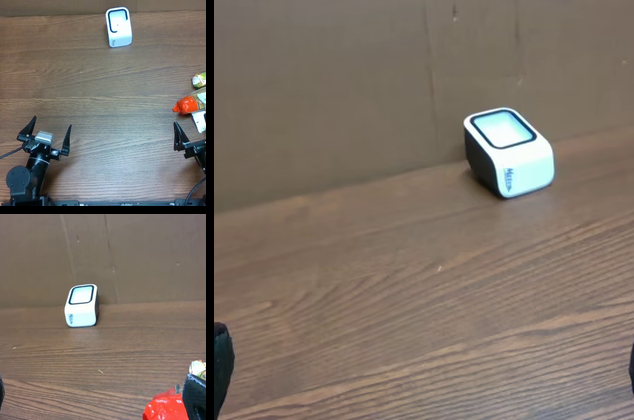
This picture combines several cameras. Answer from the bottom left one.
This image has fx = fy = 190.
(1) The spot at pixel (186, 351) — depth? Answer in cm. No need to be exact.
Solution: ~38 cm.
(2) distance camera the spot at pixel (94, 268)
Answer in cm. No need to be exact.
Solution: ~62 cm.
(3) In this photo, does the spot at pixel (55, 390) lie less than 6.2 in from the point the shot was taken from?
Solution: No.
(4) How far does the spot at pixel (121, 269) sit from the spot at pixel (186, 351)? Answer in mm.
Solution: ~327 mm.
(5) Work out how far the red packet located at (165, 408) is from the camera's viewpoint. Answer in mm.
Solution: ~211 mm.
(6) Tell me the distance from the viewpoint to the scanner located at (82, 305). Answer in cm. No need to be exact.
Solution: ~52 cm.
